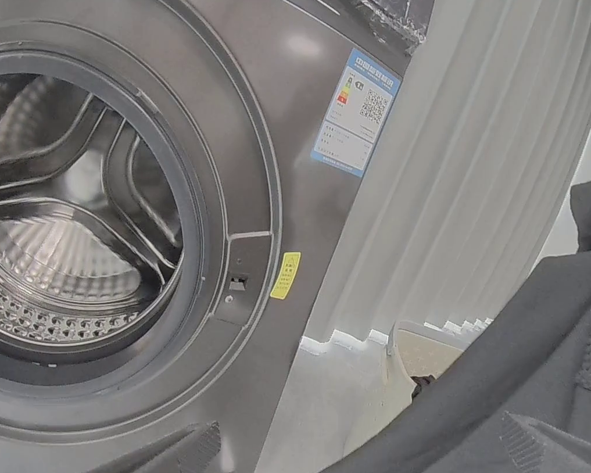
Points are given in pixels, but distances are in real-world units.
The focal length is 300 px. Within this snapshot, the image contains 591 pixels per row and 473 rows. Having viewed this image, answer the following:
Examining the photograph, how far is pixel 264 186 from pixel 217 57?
114 mm

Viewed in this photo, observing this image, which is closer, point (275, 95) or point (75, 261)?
point (275, 95)

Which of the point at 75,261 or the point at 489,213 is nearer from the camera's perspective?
the point at 75,261

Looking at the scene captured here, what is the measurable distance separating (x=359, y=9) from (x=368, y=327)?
1057 mm

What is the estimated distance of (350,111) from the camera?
0.900 ft

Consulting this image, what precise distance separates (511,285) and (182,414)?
86.41 inches

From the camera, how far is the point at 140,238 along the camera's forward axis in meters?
0.525

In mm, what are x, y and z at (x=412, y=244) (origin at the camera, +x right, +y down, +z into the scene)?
(438, 25, 1085)

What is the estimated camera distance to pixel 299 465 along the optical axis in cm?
55.5

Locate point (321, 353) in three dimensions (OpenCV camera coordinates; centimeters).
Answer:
(8.2, 41.1, 101.3)

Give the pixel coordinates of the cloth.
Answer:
[542,385]

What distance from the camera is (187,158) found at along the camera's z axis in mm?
245

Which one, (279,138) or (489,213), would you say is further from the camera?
(489,213)

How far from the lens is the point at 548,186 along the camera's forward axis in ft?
4.834

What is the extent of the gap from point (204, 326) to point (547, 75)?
1.697 meters

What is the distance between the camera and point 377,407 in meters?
0.489

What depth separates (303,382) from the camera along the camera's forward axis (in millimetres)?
839

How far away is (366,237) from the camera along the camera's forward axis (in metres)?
0.936
